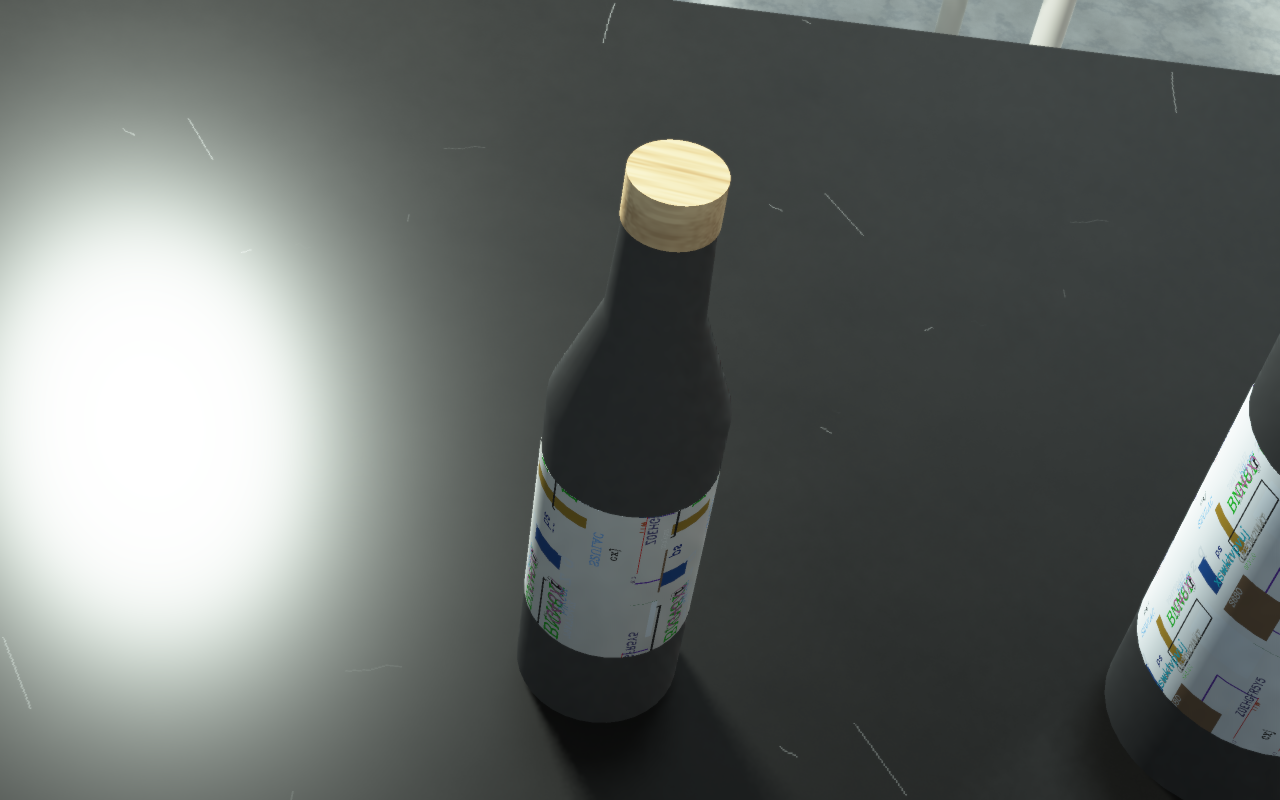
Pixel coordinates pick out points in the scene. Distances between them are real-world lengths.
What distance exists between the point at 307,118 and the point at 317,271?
0.367 feet

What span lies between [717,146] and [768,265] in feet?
0.295

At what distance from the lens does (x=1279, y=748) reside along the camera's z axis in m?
0.627

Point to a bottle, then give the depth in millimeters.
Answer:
(630, 453), 554 millimeters

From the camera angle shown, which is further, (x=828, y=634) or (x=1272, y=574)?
(x=828, y=634)

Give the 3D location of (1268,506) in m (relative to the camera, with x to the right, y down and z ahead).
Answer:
(0.199, 0.034, 0.571)

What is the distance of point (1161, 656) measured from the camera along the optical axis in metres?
0.640

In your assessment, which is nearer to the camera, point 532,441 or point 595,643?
point 595,643

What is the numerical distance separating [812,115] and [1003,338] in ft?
0.578

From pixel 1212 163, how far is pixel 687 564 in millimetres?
476

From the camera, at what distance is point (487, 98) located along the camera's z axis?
90.8 cm

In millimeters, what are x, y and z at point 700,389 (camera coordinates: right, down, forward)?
(19, -3, 552)

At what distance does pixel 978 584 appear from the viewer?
2.367 feet

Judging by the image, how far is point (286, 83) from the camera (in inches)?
35.32

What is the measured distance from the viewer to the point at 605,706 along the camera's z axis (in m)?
0.647

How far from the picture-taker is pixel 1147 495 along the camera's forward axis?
0.768 metres

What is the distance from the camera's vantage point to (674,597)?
61.5cm
